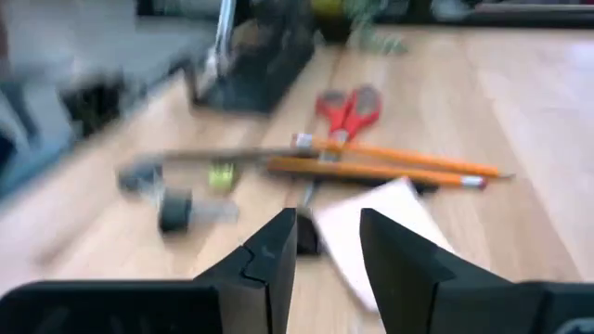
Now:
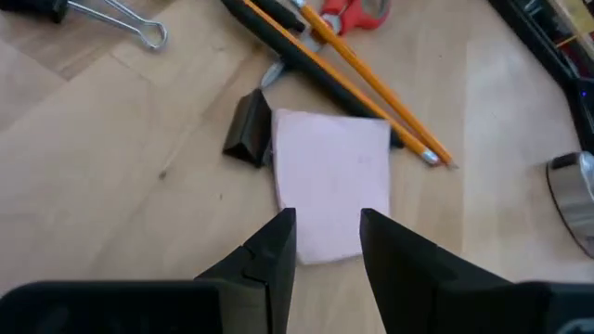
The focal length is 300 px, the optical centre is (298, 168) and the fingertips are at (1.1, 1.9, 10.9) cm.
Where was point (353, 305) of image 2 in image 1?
out of view
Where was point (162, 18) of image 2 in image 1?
[234, 199]
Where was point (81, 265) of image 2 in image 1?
out of view
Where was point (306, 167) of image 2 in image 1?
[352, 241]
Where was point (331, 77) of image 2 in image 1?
[349, 170]
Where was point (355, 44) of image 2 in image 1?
[364, 139]
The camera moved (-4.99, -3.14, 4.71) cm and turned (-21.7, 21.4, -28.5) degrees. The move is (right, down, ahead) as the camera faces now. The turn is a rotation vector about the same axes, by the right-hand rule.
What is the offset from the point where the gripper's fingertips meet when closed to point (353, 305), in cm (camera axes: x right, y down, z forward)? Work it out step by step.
Match in image 1: out of view, so can't triangulate
Depth by eye ~ 14.7 cm
Right of the camera = (x - centre x) * depth / focal length = (353 - 298) * 14.7 / 300 = 2.7 cm
Down from the camera = (y - centre y) * depth / focal length = (305 - 168) * 14.7 / 300 = 6.7 cm
From the fingertips = (right, down, depth) - fingertips = (2.7, 6.7, 14.7) - (1.1, 1.9, 10.9) = (1.6, 4.8, 3.8) cm
Between the fingers? no
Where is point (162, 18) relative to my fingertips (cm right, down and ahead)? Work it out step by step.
Match in image 1: (234, 199)
Lens distortion: small
With the camera's turn undone = (234, 199) rotated by (21.7, -21.4, 28.5) degrees = (118, 5)
Parallax in x = 118 - 162 = -44 px
Pixels from centre = 118 - 298 = -180 px
Depth = (focal length * move right - pixels from centre * move ahead) / parallax = (300 * (-4.99) - (-180) * 4.71) / (-44) = (-1497 - (-847.8)) / (-44) = -649.2 / (-44) = 14.8 cm
Right of the camera = (x - centre x) * depth / focal length = (162 - 298) * 14.8 / 300 = -6.7 cm
Down from the camera = (y - centre y) * depth / focal length = (18 - 168) * 14.8 / 300 = -7.4 cm
From the fingertips = (right, down, depth) - fingertips = (-6.7, -7.4, 14.8) - (1.1, 1.9, 10.9) = (-7.8, -9.3, 3.9) cm
Between the fingers? no
